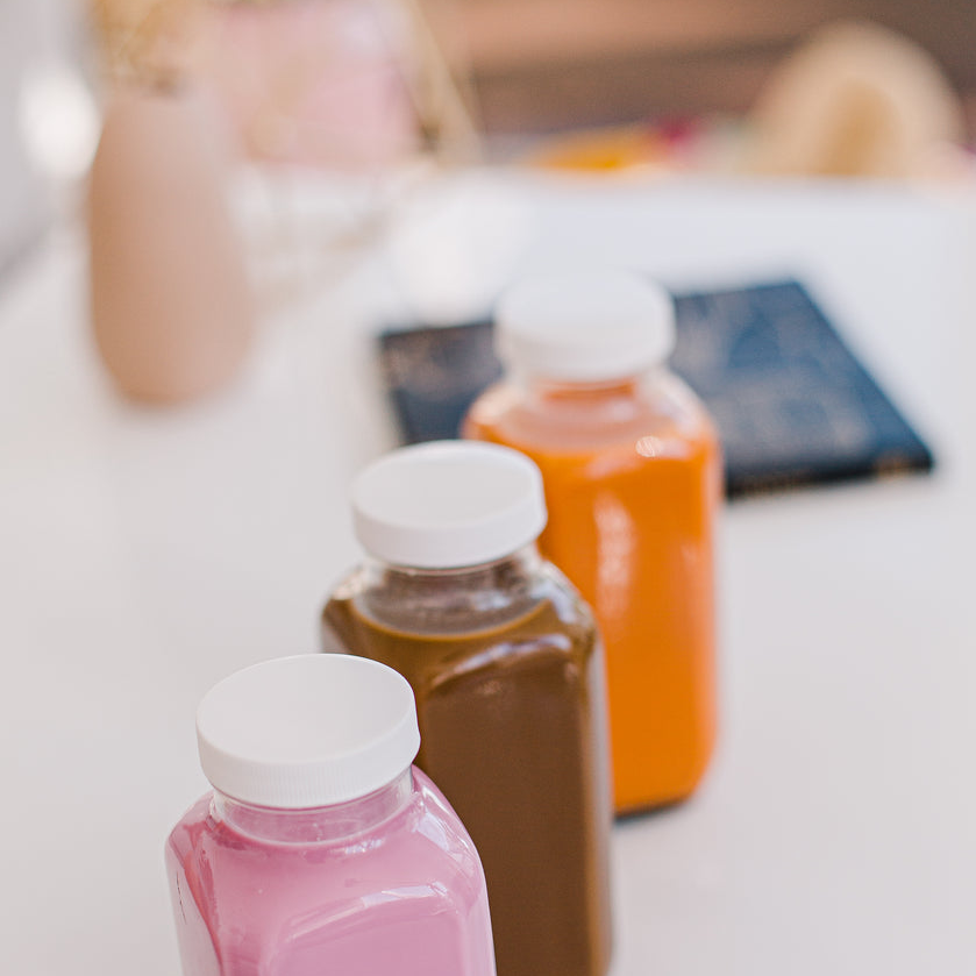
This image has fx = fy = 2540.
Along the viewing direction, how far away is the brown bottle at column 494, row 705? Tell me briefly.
62.2 centimetres or so.
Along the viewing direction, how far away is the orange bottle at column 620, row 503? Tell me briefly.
71.2 centimetres or so.
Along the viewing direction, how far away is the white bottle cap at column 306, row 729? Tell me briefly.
54.9 centimetres or so.
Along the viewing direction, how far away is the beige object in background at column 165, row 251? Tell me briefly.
99.5 centimetres or so.
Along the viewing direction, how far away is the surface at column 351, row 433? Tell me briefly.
102.4 centimetres or so.
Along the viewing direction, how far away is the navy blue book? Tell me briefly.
101.3 centimetres or so.
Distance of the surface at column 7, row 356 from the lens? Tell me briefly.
Depth: 111.9 centimetres.
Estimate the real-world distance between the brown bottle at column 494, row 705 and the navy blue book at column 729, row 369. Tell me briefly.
Close to 42.0 centimetres.
